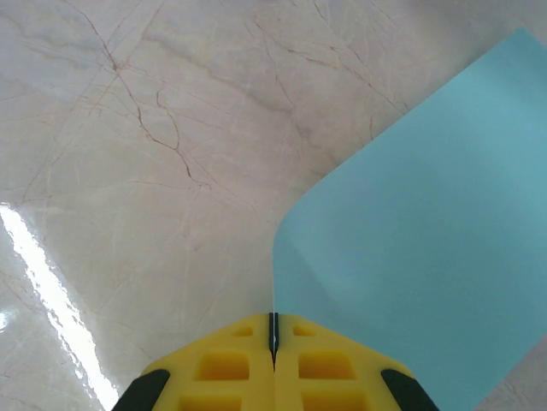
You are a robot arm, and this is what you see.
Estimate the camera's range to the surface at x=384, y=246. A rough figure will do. Maybe 13 centimetres.
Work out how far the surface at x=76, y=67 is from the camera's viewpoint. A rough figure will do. Roughly 13 centimetres.
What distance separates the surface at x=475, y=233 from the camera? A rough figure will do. About 14 centimetres.
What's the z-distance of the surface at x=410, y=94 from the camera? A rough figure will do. It's 15 centimetres away.
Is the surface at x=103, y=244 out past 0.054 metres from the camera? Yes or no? Yes
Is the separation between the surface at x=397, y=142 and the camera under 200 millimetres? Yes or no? Yes
